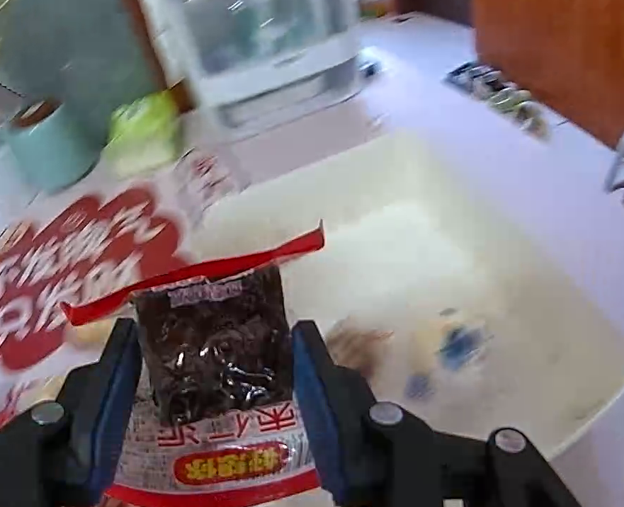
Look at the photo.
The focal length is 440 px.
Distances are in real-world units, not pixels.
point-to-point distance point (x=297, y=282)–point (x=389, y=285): 8.7 cm.
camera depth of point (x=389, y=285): 39.5 cm.
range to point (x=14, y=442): 5.9 cm.
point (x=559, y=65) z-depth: 157.9 cm.
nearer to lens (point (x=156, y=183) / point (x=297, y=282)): Point (x=297, y=282).
